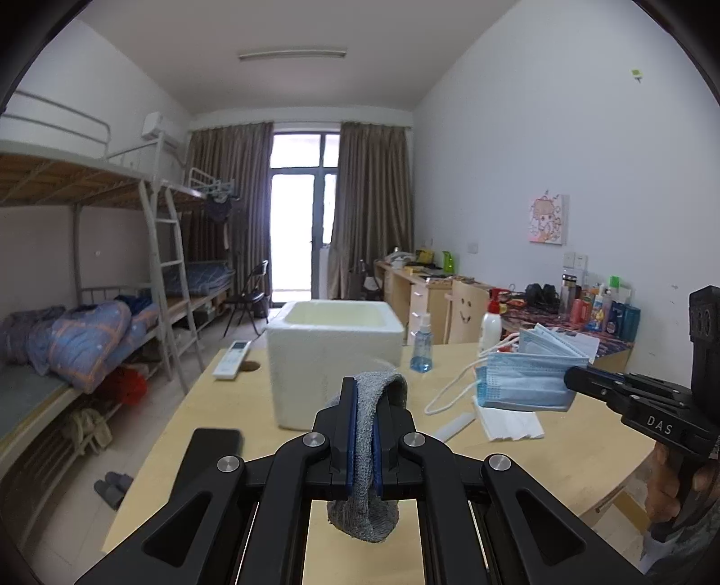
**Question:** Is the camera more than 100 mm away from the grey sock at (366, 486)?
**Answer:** No

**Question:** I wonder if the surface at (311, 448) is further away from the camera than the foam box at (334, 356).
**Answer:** No

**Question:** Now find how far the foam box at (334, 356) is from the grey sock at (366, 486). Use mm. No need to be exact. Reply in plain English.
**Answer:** Measured in 3D, the distance from the grey sock at (366, 486) to the foam box at (334, 356) is 272 mm.

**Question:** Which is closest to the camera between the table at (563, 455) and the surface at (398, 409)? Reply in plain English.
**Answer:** In the comparison between the table at (563, 455) and the surface at (398, 409), the closer to the camera is the surface at (398, 409).

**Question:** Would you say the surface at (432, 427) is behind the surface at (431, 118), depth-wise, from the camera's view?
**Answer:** No

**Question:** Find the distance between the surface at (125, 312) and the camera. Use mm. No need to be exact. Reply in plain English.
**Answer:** From the viewpoint of this photo, the surface at (125, 312) is 1121 mm away.

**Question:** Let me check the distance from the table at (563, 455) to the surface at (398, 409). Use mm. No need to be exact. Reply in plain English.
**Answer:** Between the table at (563, 455) and the surface at (398, 409), the distance is 390 mm.

